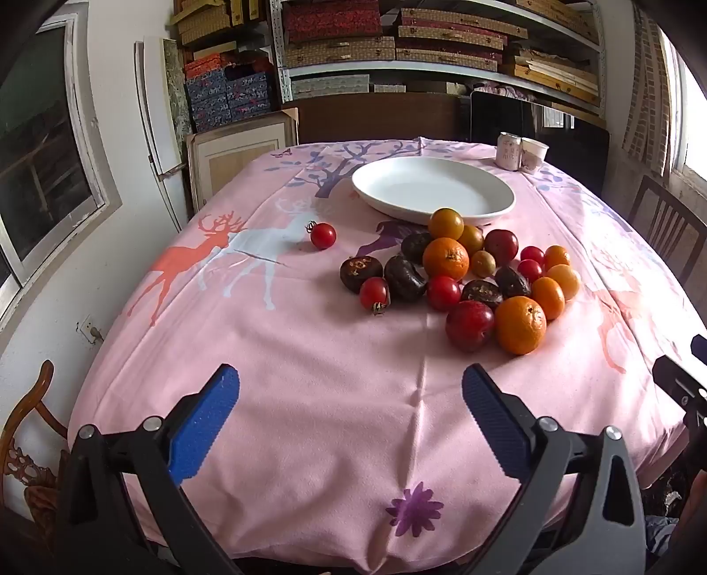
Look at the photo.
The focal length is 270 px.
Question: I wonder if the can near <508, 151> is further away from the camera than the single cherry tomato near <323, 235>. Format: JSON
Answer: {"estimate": true}

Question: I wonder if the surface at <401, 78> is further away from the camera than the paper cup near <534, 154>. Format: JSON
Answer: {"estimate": true}

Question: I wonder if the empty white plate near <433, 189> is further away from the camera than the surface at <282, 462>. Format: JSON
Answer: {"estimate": true}

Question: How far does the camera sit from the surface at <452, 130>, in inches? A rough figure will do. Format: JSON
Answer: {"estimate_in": 44}

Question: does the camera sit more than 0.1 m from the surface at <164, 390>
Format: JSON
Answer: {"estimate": true}

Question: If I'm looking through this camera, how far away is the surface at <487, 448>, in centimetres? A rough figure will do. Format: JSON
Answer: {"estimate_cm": 13}

